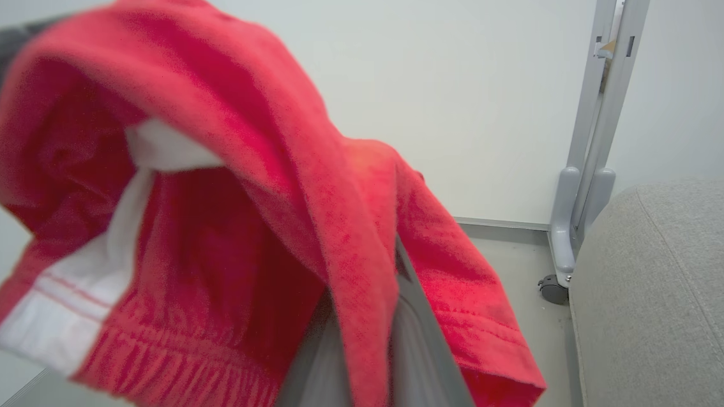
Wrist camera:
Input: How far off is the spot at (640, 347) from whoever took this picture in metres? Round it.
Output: About 0.29 m
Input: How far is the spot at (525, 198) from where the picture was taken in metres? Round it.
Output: About 0.77 m
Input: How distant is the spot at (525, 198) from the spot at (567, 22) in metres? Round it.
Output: About 0.38 m
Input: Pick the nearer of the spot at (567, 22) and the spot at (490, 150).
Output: The spot at (567, 22)
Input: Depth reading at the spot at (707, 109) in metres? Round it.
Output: About 0.56 m
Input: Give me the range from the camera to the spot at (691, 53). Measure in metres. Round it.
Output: About 0.53 m
